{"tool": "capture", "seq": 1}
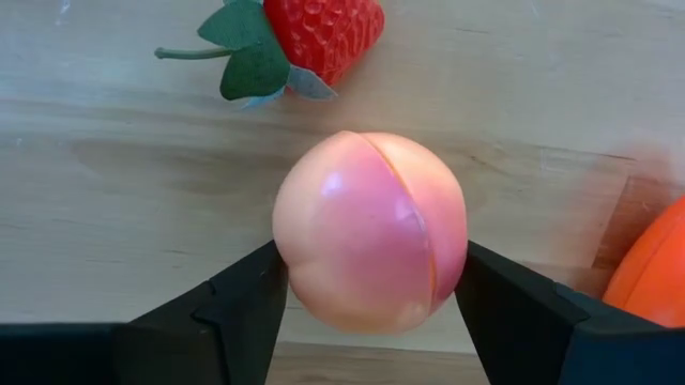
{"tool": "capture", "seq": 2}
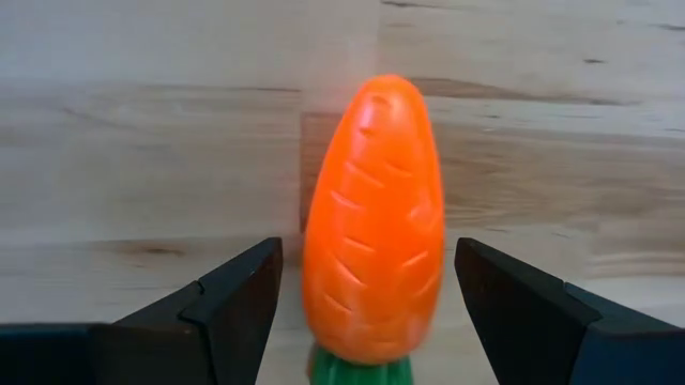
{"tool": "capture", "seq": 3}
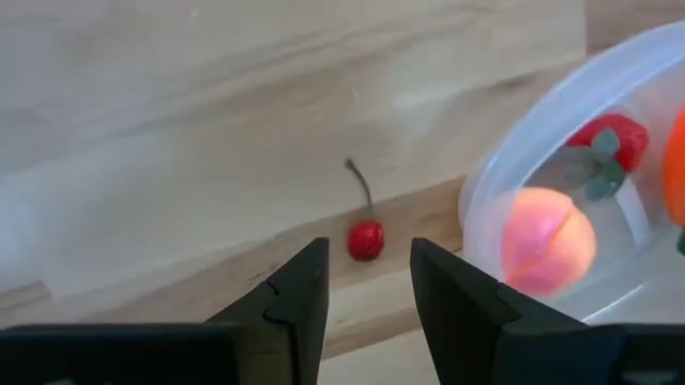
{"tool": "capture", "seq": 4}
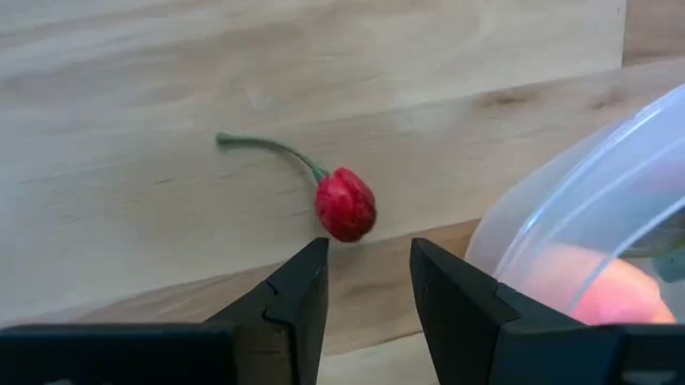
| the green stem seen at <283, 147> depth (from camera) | 0.105 m. |
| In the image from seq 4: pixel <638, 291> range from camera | 0.125 m. |
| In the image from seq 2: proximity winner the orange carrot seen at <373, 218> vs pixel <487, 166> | The orange carrot seen at <373, 218>. |
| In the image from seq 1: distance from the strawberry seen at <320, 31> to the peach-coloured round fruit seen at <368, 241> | 0.047 m. |
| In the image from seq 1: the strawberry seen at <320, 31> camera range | 0.073 m. |
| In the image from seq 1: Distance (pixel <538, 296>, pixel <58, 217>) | 0.138 m. |
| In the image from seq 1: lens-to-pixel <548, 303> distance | 0.066 m. |
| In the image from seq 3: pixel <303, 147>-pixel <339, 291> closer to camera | Pixel <303, 147>. |
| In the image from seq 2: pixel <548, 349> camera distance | 0.068 m. |
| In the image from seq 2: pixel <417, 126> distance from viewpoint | 0.079 m. |
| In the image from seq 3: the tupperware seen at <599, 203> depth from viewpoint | 0.197 m. |
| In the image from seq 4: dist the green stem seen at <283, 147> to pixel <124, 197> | 0.049 m. |
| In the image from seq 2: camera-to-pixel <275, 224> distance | 0.104 m. |
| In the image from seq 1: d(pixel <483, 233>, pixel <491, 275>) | 0.042 m. |
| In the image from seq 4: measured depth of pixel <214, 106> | 0.099 m. |
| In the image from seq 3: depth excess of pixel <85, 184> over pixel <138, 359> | 0.122 m. |
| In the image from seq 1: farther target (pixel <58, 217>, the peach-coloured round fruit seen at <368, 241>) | Pixel <58, 217>. |
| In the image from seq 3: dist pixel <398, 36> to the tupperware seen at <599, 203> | 0.150 m. |
